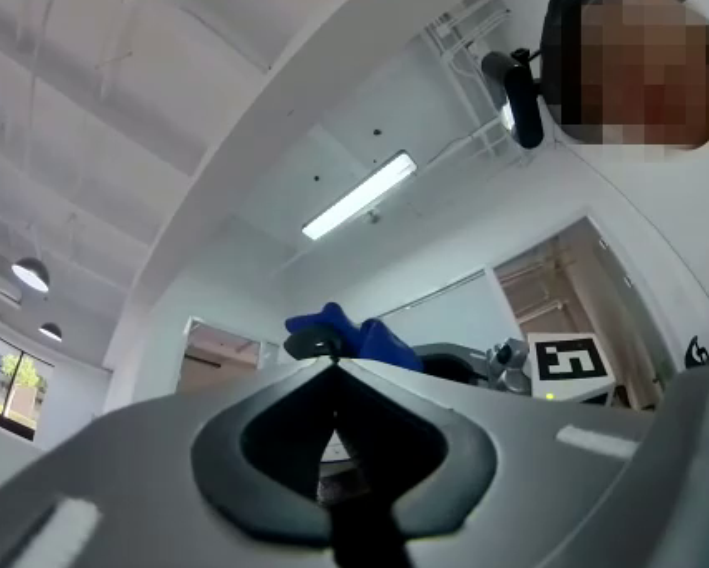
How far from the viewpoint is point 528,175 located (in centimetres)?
213.7

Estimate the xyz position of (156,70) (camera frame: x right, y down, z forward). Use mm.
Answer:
(-1621, -1695, 1226)

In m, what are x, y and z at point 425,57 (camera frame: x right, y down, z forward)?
(0.679, -1.952, 1.630)

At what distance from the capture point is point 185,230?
1113 millimetres

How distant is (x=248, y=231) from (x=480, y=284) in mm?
2960

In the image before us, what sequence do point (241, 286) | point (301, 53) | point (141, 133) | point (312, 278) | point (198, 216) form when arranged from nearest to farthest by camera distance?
point (301, 53)
point (198, 216)
point (141, 133)
point (241, 286)
point (312, 278)

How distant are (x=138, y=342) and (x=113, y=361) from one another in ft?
8.218

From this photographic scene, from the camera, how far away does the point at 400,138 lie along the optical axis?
7.769 feet

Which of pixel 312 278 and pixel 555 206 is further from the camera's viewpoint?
pixel 312 278

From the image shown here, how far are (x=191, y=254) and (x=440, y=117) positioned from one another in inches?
101.15

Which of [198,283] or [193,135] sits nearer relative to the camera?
[193,135]

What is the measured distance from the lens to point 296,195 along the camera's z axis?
2.845 m

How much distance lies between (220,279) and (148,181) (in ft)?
4.643

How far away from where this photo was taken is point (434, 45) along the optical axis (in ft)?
4.365

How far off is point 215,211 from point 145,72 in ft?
5.753

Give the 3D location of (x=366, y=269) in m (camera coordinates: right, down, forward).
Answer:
(0.144, -0.171, 3.071)

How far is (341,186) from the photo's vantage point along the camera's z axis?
2.826 meters

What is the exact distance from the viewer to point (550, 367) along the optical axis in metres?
0.167

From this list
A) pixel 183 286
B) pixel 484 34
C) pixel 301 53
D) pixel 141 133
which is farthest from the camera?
pixel 183 286

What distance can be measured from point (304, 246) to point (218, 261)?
1275mm

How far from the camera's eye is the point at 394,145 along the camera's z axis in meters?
2.429

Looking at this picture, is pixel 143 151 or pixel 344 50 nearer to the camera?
pixel 344 50

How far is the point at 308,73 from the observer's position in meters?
0.601
